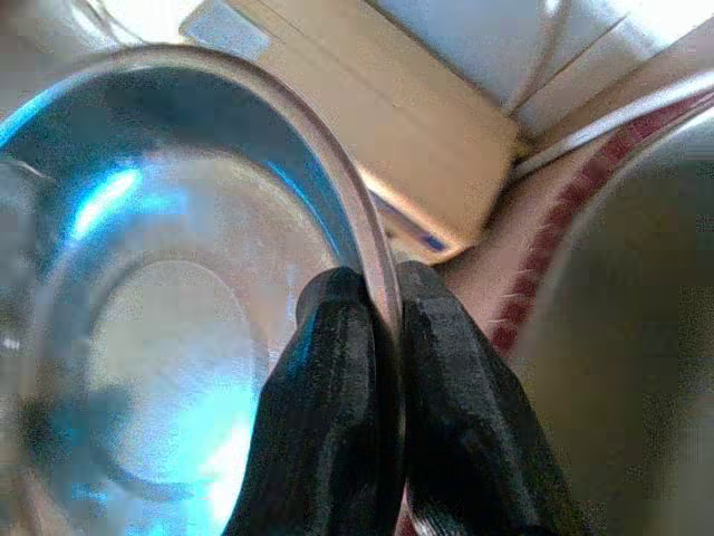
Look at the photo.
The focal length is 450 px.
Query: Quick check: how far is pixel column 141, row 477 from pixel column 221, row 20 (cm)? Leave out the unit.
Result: 30.9
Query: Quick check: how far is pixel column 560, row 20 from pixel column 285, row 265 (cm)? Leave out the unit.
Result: 31.6
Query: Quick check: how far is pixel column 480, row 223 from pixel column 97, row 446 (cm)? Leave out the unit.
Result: 28.7
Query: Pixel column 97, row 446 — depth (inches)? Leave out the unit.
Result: 5.6
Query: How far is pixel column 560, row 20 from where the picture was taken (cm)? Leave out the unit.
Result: 32.4
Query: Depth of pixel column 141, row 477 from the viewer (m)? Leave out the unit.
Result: 0.132
